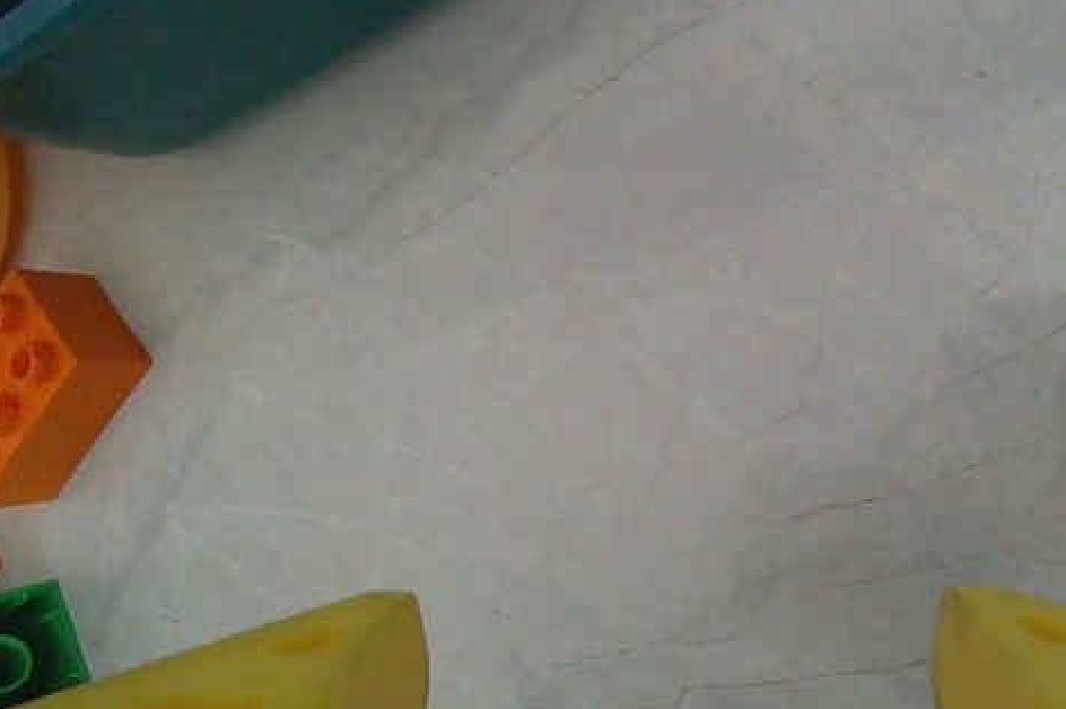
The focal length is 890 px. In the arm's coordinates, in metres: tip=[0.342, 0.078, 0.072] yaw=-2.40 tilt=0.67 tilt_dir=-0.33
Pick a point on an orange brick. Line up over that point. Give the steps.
Orange brick: at (48, 364)
Going straight down, the gripper lands at: (804, 547)
Error right in the picture ~ -0.161 m
Error up in the picture ~ 0.035 m
Picture right, in the arm's axes = (cos(yaw), sin(yaw)) = (cos(-2.40), sin(-2.40)) = (-0.737, -0.675)
Picture up, in the arm's axes = (-sin(yaw), cos(yaw)) = (0.675, -0.737)
Move = error right * picture right + error up * picture up = -0.161 * (-0.737, -0.675) + 0.035 * (0.675, -0.737) = (0.142, 0.083) m
New position = tip + move = (0.342, 0.078) + (0.142, 0.083) = (0.484, 0.161) m
Length of the move = sqrt(0.142**2 + 0.083**2) = 0.164 m
Lined up to begin with (within 0.02 m)? 0.164 >= 0.02, so no
